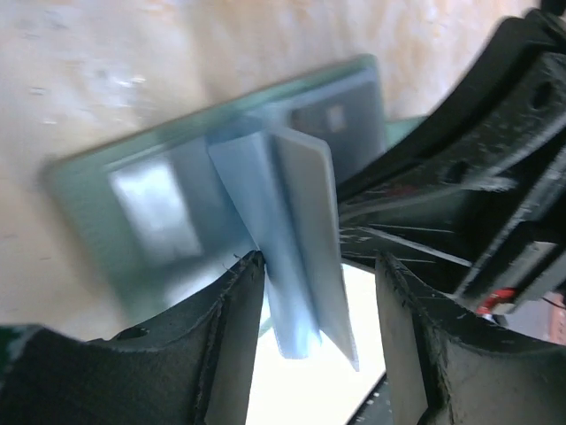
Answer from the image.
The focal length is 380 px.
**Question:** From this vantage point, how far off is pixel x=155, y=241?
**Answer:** ~13.8 cm

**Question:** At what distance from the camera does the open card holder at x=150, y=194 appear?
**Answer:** ~13.3 cm

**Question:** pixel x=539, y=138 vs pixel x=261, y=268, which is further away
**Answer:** Pixel x=261, y=268

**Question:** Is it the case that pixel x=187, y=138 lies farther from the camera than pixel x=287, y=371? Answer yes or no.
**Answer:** No

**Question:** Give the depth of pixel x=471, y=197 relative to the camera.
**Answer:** ~13.6 cm

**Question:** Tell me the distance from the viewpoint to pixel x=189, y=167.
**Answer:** ~14.1 cm

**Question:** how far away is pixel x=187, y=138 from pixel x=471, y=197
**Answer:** ~10.6 cm

